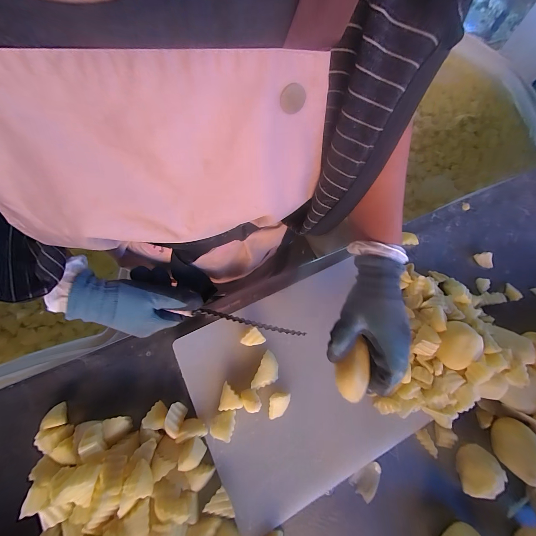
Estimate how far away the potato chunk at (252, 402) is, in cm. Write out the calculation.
Opposite edges: (247, 388), (254, 413)
Real span: about 3.3 cm
Span in the image = sqrt((254 - 247)^2 + (413 - 388)^2) = 26 px
Focal length: about 250 px
Distance = focal length * real span / span in the image = 250 * 3.3 / 26 = 31.7 cm
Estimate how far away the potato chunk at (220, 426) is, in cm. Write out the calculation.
Opposite edges: (226, 410), (226, 443)
Real span: about 4.1 cm
Span in the image = 443 - 410 = 33 px
Distance = focal length * real span / span in the image = 250 * 4.1 / 33 = 31.1 cm
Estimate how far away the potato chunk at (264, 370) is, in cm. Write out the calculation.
Opposite edges: (269, 350), (252, 389)
Real span: about 5.8 cm
Span in the image = sqrt((269 - 252)^2 + (389 - 350)^2) = 43 px
Distance = focal length * real span / span in the image = 250 * 5.8 / 43 = 33.7 cm
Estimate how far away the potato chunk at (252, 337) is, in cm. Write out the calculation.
Opposite edges: (239, 340), (266, 340)
Real span: about 3.7 cm
Span in the image = 266 - 239 = 27 px
Distance = focal length * real span / span in the image = 250 * 3.7 / 27 = 34.3 cm
